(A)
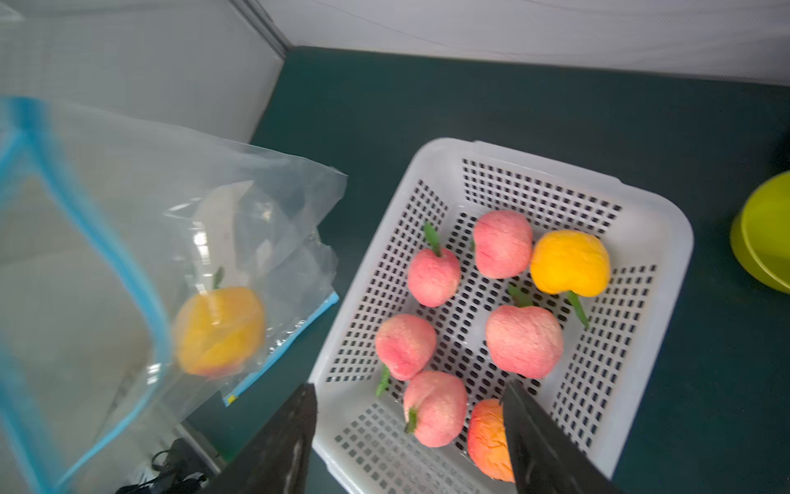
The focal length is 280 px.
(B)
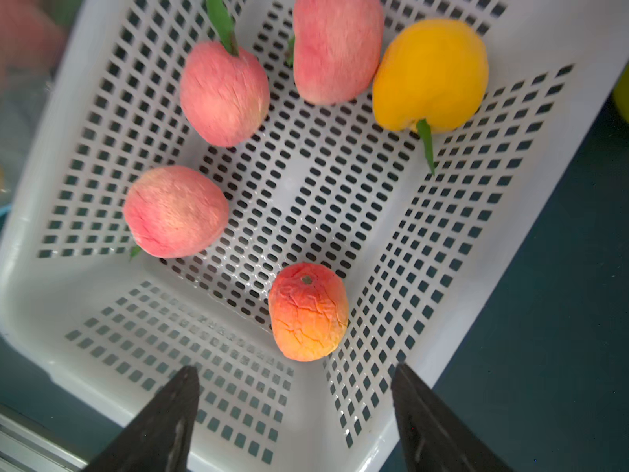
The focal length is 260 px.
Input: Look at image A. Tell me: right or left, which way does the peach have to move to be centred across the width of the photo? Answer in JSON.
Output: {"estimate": "left"}
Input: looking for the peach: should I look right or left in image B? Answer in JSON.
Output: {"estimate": "left"}
